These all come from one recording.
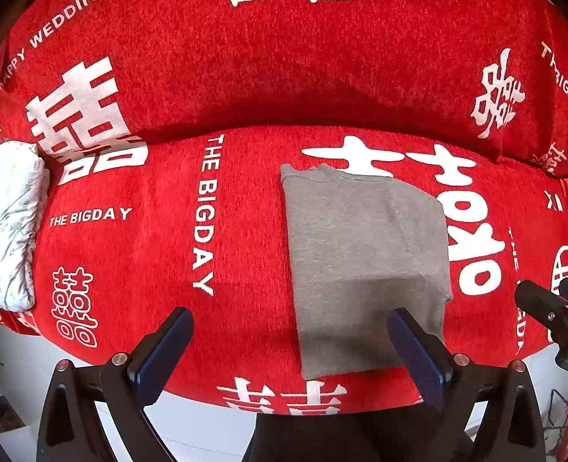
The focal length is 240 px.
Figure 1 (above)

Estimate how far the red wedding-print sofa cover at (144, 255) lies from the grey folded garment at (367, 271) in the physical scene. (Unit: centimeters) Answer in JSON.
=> {"estimate_cm": 36.8}
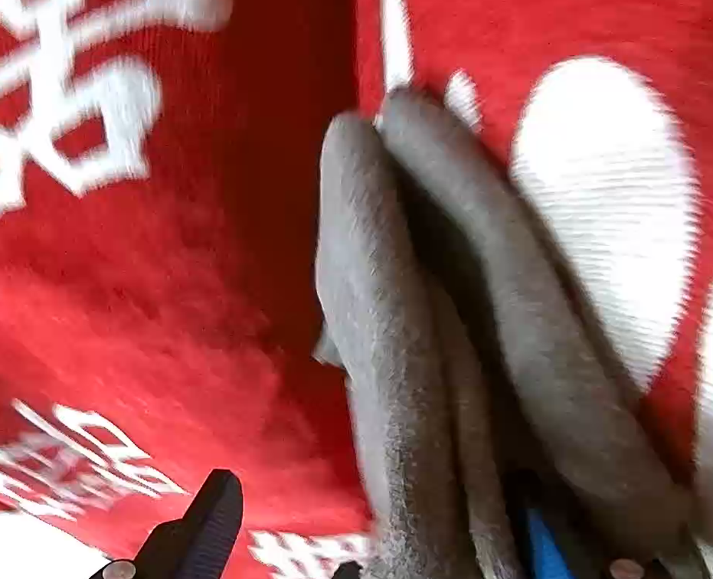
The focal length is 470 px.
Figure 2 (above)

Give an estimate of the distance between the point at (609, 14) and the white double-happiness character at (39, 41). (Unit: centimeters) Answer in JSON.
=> {"estimate_cm": 20.0}
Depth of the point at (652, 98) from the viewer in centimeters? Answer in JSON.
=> {"estimate_cm": 6.7}
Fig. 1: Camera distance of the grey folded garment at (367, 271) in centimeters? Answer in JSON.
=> {"estimate_cm": 27.4}
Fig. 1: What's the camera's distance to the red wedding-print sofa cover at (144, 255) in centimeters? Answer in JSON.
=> {"estimate_cm": 37.0}
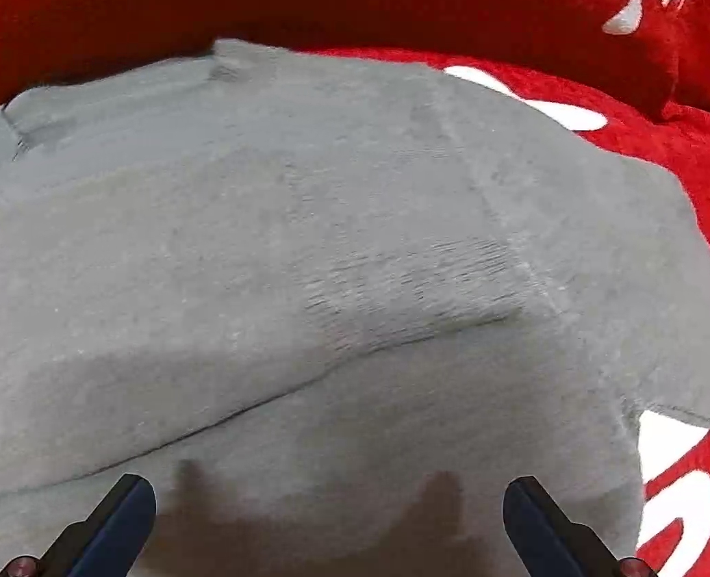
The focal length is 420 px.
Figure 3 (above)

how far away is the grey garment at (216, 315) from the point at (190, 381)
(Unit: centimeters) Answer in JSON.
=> {"estimate_cm": 2.5}
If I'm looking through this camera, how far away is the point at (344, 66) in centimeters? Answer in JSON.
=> {"estimate_cm": 20.0}
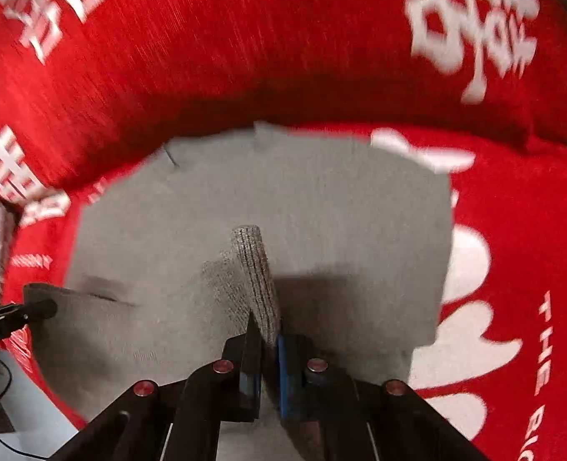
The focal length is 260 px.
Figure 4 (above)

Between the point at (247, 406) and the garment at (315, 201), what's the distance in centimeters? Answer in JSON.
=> {"estimate_cm": 17.1}
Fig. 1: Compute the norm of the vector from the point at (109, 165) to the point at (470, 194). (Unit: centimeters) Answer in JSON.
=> {"estimate_cm": 79.4}
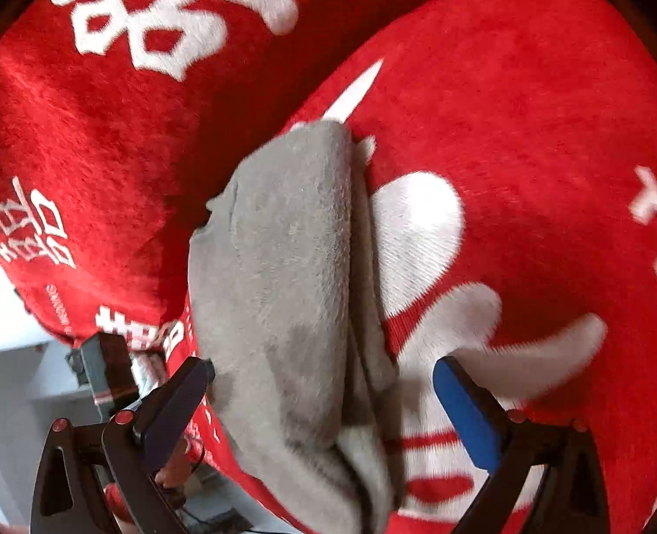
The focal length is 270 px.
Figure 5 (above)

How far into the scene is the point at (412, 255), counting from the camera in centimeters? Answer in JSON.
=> {"estimate_cm": 12.4}
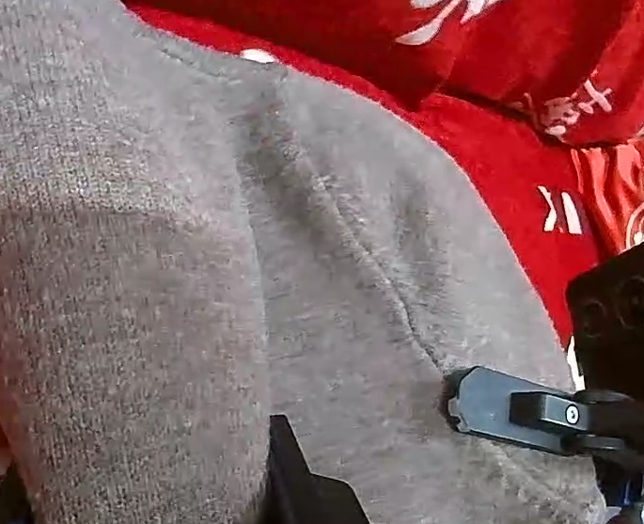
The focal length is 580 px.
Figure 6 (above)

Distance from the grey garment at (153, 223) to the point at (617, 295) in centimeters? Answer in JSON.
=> {"estimate_cm": 22.6}
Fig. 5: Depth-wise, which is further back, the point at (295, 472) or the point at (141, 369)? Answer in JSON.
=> {"estimate": "point at (141, 369)"}
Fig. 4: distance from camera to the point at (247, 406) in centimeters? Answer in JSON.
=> {"estimate_cm": 6.5}
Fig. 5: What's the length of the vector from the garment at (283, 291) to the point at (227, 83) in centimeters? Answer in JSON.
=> {"estimate_cm": 15.4}
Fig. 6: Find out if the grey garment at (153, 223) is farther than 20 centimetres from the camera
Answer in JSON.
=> {"estimate": false}
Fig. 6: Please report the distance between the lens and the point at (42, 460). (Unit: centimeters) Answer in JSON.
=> {"estimate_cm": 8.1}
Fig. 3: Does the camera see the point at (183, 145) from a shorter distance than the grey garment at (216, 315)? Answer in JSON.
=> {"estimate": false}
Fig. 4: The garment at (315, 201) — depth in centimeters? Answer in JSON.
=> {"estimate_cm": 21.3}
